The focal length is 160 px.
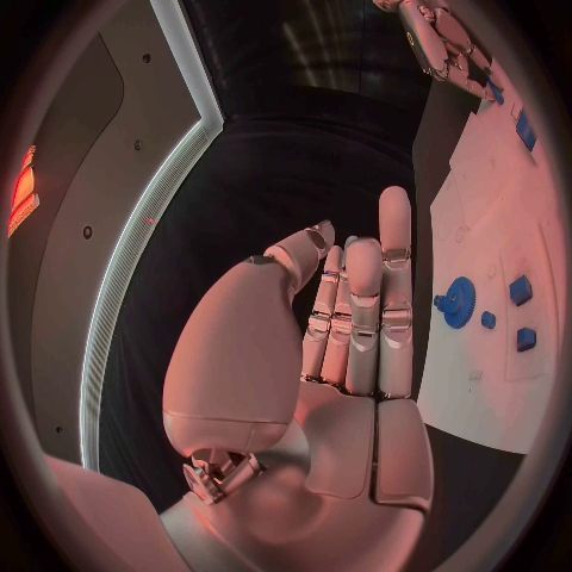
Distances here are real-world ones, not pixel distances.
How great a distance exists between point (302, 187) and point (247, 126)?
46.14 inches

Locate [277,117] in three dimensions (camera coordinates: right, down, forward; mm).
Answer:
(-103, -1315, 1236)

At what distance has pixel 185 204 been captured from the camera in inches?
46.74

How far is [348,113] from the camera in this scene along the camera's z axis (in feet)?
2.963

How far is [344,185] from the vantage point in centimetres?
78.2

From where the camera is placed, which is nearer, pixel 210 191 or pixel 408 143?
pixel 408 143

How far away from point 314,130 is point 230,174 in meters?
0.712

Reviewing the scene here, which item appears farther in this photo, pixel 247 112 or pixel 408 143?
pixel 247 112

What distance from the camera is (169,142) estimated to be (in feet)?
4.218

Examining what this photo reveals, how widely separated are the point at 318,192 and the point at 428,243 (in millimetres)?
635

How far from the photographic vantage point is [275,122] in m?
1.230

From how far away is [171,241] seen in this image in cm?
107.7

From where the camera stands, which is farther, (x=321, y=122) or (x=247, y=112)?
(x=247, y=112)

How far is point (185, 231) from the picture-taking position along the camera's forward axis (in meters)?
1.050

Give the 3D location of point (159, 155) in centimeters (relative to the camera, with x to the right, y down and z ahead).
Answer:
(-143.7, -117.3, 122.8)

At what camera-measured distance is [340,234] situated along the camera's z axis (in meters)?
0.702

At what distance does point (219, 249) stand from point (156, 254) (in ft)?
2.463

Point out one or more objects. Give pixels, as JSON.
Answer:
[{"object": "gear", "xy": [454, 302]}]
